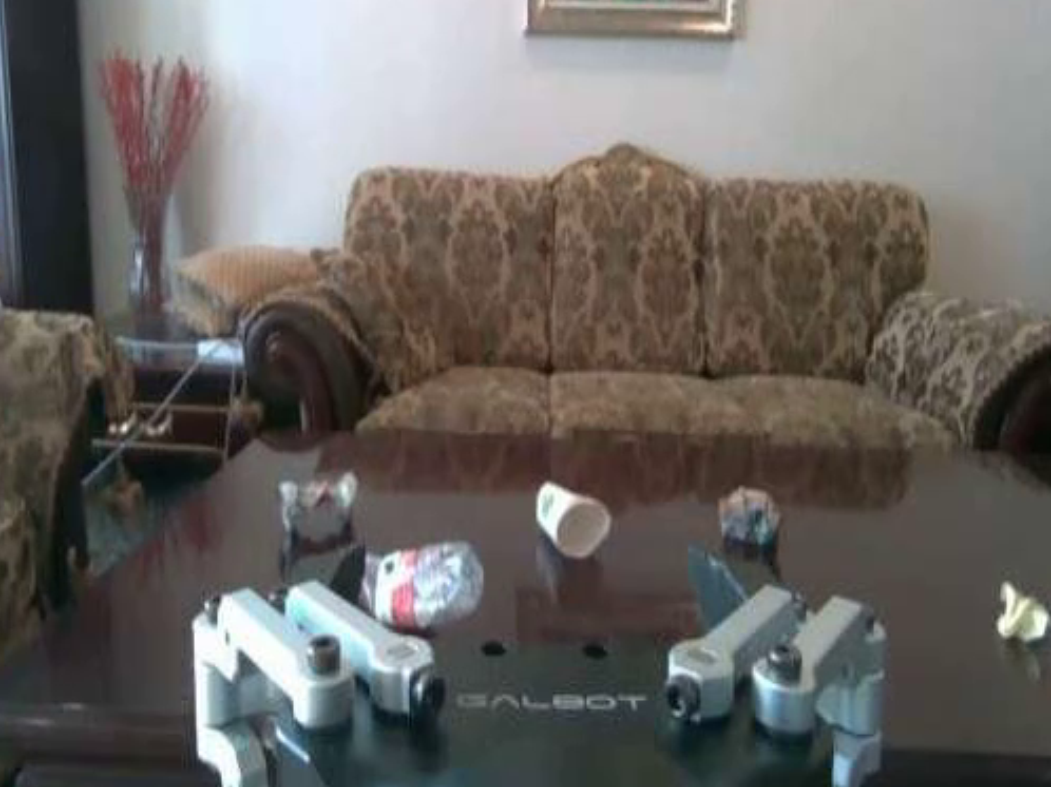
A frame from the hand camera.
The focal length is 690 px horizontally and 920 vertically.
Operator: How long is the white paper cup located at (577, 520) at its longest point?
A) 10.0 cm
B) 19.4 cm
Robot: A)
